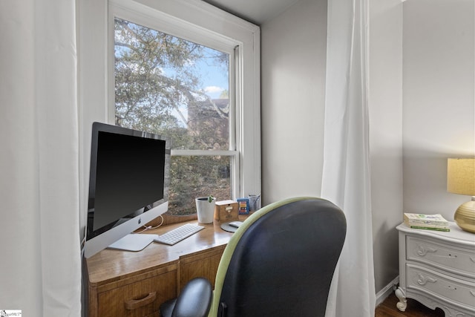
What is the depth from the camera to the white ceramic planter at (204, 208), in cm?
165.9
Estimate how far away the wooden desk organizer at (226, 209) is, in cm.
175.2
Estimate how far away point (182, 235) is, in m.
1.39
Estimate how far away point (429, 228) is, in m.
1.66
